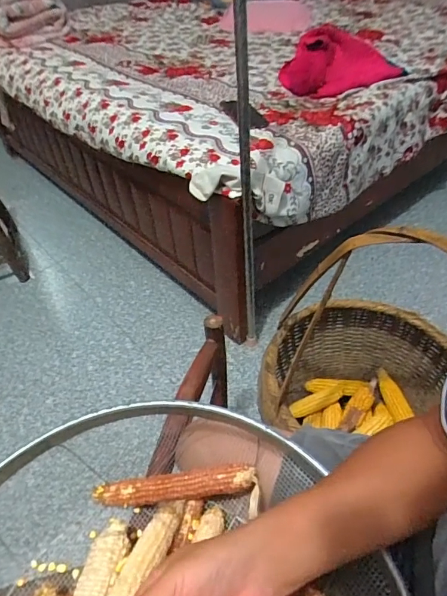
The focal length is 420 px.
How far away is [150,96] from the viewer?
1169 millimetres

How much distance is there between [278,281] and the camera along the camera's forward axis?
124.6 cm

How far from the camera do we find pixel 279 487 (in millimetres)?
482

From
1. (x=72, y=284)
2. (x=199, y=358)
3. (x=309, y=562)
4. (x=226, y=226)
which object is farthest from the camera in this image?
(x=72, y=284)

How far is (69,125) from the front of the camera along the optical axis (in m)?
1.219

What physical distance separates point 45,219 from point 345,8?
5.085 ft

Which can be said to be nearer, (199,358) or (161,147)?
(199,358)

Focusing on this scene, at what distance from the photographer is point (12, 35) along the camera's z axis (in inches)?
60.92

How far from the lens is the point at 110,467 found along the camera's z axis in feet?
3.158

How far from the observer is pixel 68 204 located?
1758 mm

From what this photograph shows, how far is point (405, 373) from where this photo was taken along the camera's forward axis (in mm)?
926

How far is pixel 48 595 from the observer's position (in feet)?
1.406

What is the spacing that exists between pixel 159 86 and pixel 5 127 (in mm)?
982

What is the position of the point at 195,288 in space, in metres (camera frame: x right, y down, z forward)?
(-0.087, -0.029, 1.285)

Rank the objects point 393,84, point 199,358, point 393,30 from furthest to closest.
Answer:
point 393,30 > point 393,84 > point 199,358

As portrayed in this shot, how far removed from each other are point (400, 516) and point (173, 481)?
0.853 ft

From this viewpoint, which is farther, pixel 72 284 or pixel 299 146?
pixel 72 284

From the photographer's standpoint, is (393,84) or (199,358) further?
(393,84)

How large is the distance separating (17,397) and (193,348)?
482 mm

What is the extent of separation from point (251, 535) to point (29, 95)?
1.474 meters

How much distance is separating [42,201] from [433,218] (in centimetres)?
158.1

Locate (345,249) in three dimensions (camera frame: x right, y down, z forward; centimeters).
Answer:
(16.3, -6.5, 55.5)

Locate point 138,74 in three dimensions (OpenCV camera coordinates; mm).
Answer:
(-272, -715, 1348)
